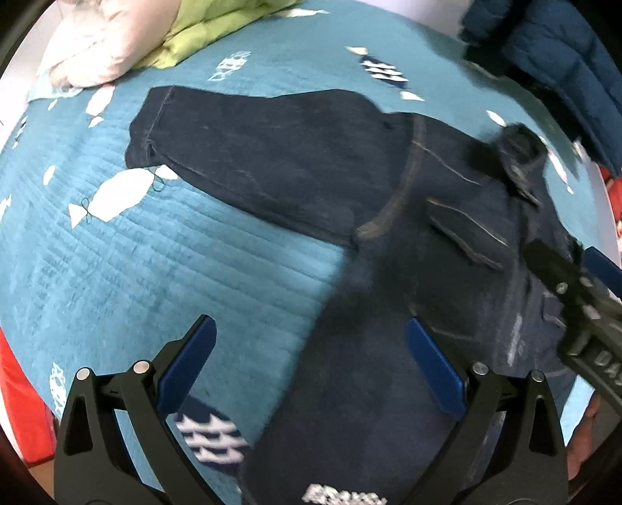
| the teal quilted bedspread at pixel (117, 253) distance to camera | 20.8 cm |
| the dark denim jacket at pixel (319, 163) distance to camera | 25.4 cm |
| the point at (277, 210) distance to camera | 23.7 cm |
